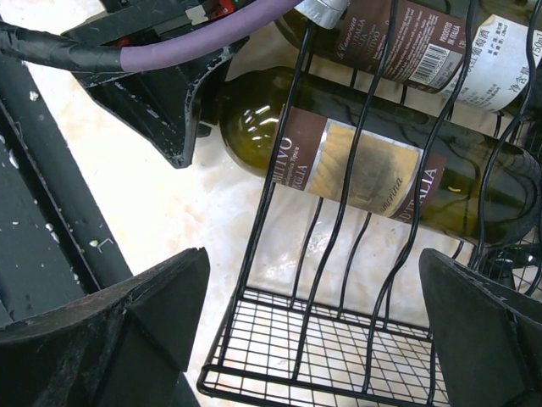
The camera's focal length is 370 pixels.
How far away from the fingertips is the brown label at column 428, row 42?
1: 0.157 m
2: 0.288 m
1: 0.157 m
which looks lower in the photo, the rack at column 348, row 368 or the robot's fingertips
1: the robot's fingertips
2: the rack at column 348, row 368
2: the rack at column 348, row 368
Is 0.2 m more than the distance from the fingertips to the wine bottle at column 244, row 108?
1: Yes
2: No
1: Yes
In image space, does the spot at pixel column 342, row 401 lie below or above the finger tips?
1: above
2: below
2: below
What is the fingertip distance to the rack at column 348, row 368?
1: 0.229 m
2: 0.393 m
1: 0.229 m
